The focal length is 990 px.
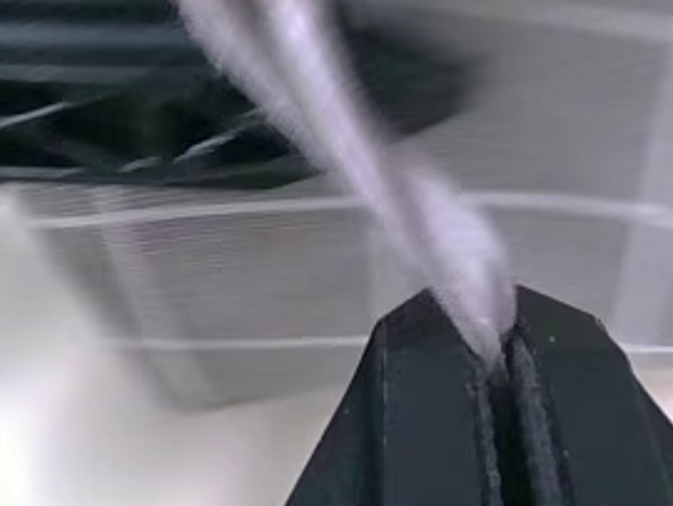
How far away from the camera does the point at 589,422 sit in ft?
0.227

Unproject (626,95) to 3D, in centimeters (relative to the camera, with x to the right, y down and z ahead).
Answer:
(3.4, -1.9, 11.5)

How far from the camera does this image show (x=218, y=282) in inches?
6.00

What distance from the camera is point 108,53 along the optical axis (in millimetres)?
104

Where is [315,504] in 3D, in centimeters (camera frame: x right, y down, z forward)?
(-0.1, 1.7, 6.7)

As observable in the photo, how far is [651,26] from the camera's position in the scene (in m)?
0.103

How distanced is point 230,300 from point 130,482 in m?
0.050

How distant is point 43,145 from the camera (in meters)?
0.112

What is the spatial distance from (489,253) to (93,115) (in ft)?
0.159

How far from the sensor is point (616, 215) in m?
0.133

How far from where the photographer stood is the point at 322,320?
0.163 metres

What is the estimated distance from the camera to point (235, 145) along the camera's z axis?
101 millimetres

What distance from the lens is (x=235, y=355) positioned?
0.173 meters

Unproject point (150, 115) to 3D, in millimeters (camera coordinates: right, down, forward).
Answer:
(-19, -14, 104)
